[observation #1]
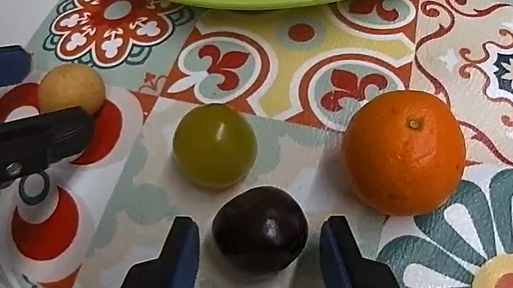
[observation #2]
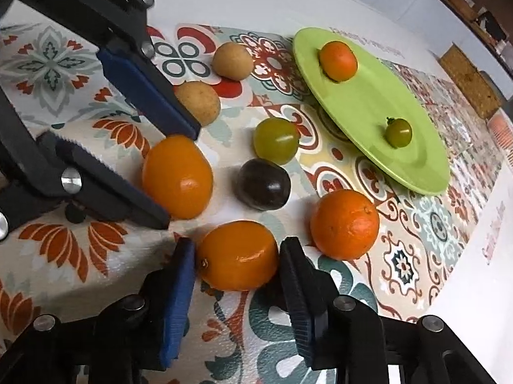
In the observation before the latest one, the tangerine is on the right.
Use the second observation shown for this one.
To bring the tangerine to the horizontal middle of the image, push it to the left.
